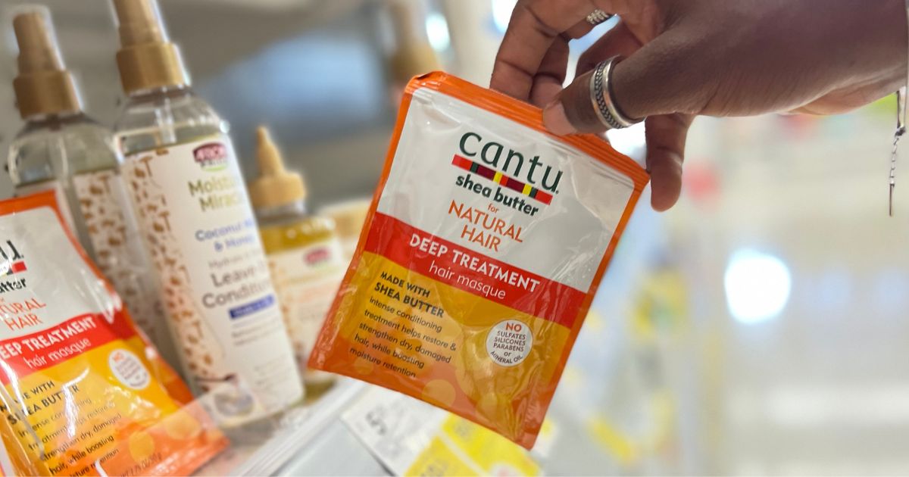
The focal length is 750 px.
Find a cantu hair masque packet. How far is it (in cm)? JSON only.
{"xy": [479, 255], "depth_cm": 32.6}
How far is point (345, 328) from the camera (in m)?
0.331
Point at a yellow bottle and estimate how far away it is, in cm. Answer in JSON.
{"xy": [296, 255], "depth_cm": 44.6}
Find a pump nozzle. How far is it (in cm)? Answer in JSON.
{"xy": [41, 68], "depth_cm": 35.7}
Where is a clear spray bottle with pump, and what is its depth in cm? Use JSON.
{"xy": [78, 172], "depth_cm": 37.7}
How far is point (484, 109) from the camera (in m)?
0.322
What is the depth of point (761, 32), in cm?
30.8
